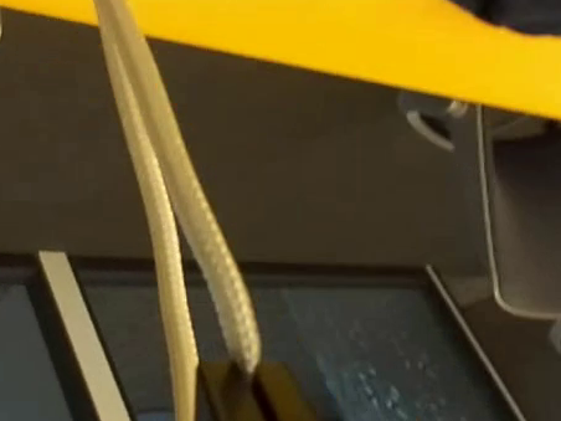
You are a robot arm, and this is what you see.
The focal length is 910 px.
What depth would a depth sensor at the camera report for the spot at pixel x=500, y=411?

Measured from the camera, the spot at pixel x=500, y=411 is 350.8 cm away.

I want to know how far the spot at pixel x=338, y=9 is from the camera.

The photo places the spot at pixel x=338, y=9 at a depth of 75.2 cm.

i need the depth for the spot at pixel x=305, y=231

The spot at pixel x=305, y=231 is at a depth of 301.0 cm.

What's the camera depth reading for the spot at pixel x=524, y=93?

The z-distance from the camera to the spot at pixel x=524, y=93 is 96.6 cm.

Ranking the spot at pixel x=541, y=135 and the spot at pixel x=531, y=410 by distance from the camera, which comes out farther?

Ranking the spot at pixel x=541, y=135 and the spot at pixel x=531, y=410 by depth, the farther comes out as the spot at pixel x=531, y=410.

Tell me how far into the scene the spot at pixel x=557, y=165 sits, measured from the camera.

In camera coordinates, the spot at pixel x=557, y=165 has a depth of 118.9 cm.

